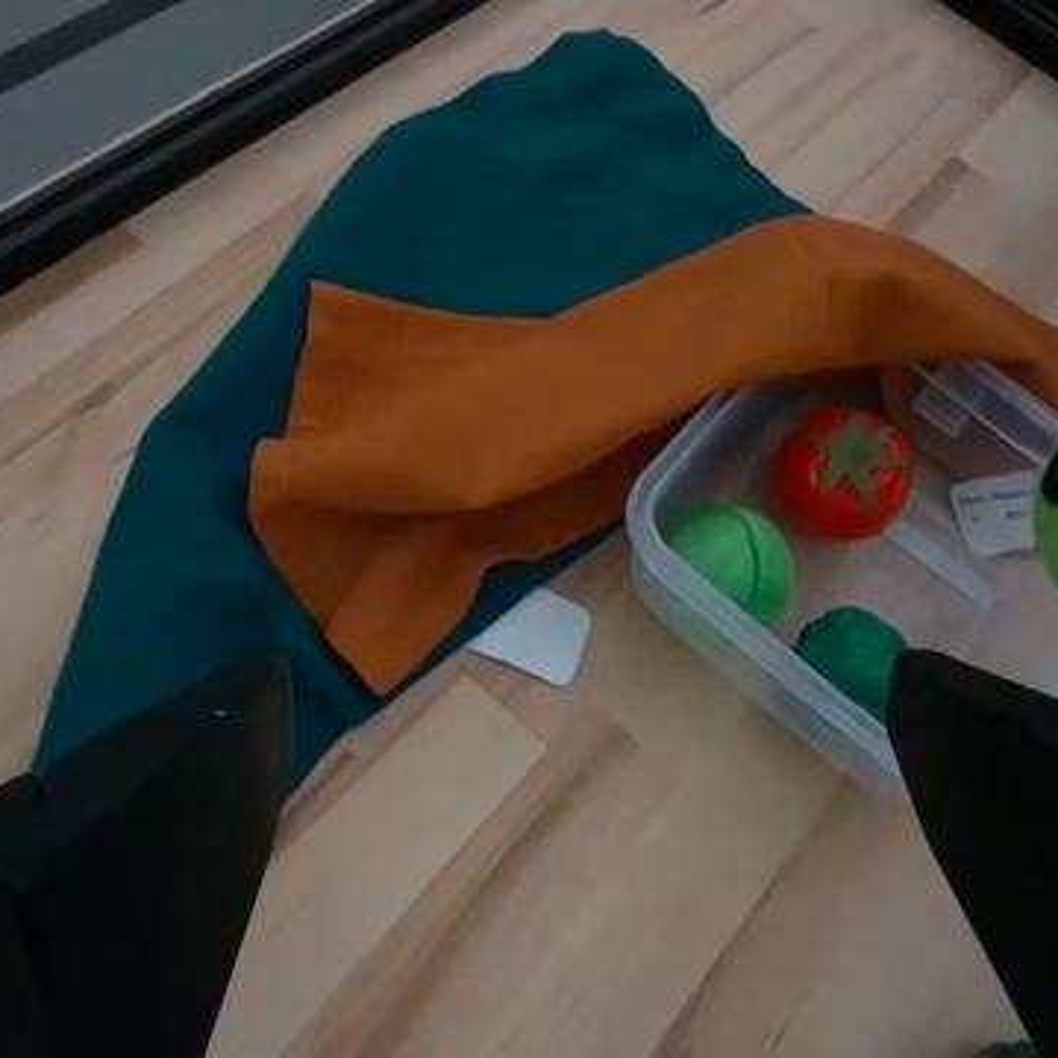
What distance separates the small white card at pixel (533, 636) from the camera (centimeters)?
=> Its depth is about 37.4 cm.
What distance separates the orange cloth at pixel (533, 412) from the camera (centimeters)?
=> Its depth is about 36.6 cm.
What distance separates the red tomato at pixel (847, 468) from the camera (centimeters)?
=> Its depth is about 37.5 cm.
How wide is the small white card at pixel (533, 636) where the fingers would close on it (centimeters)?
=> Close to 3.5 cm.
